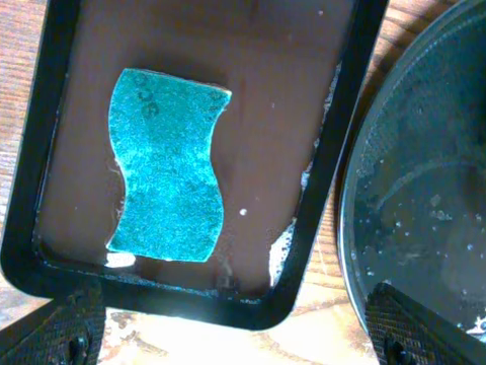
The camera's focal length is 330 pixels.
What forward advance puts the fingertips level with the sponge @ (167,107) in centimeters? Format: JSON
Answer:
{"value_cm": 14.7}
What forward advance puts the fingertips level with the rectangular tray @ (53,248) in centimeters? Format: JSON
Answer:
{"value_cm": 11.0}
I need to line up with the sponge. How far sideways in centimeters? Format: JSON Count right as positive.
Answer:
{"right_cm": -4.5}
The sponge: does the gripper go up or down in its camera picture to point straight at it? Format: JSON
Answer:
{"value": "up"}
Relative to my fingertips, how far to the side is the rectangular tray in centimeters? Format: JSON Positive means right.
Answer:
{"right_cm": -12.5}
